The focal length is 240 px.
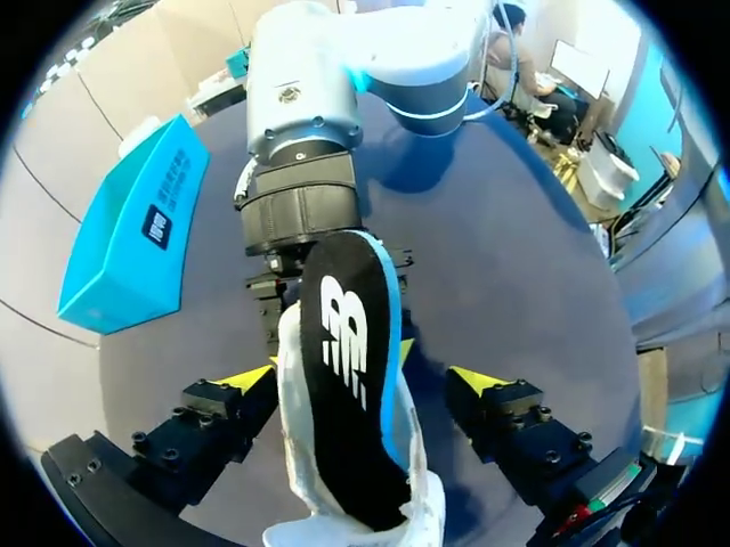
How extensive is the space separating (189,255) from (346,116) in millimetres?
316

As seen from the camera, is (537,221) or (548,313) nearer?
(548,313)

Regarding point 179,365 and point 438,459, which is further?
point 179,365

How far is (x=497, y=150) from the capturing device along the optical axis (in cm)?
32.6

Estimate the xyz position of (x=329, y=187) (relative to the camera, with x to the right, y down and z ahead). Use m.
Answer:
(-0.017, -0.045, 0.111)

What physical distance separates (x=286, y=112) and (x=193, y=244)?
293mm

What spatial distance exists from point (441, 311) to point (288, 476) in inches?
9.63

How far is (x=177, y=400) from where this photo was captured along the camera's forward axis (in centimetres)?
22.2

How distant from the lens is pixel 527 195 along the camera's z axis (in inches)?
11.22

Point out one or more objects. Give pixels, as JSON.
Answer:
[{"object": "shoe", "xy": [348, 388]}]

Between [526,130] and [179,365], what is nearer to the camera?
[179,365]

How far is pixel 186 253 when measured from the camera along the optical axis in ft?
1.013

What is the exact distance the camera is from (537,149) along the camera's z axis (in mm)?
1369

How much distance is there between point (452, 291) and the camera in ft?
0.803

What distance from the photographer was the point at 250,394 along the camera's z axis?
0.078 meters

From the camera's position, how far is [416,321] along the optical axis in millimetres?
237

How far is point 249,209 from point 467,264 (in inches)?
8.96

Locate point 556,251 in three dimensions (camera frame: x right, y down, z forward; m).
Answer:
(0.259, -0.037, 0.247)
